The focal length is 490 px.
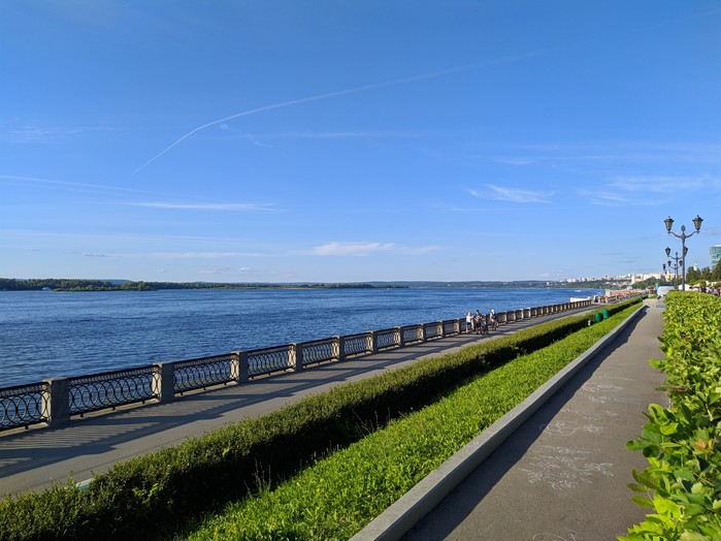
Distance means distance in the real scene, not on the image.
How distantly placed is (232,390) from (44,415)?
4.64m

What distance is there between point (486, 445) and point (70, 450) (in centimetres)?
734

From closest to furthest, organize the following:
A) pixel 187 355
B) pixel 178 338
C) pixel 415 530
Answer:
1. pixel 415 530
2. pixel 187 355
3. pixel 178 338

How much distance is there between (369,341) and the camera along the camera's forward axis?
21.4m

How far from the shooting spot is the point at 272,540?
401 centimetres

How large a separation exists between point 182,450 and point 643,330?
946 inches

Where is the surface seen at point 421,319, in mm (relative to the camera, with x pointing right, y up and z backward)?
(7641, -6199, -61753)

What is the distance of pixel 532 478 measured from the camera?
554 centimetres

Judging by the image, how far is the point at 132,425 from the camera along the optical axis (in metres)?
10.4

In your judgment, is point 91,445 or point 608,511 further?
point 91,445

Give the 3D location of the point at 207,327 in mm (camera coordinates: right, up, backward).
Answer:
(-16864, -6367, -54321)

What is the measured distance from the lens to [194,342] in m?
40.7

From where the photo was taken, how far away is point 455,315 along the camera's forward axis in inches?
2862

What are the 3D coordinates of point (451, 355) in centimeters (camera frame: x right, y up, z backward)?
(260, -245, -1409)

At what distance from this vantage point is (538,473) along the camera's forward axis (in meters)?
5.68

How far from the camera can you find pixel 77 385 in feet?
37.3

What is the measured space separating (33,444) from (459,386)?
883cm

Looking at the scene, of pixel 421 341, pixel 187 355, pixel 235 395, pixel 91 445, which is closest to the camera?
pixel 91 445

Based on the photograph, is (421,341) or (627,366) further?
(421,341)

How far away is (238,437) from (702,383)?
5.17m

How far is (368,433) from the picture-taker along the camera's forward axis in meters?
8.22

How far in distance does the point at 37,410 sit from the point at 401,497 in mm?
9267

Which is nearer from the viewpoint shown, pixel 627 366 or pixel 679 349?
pixel 679 349
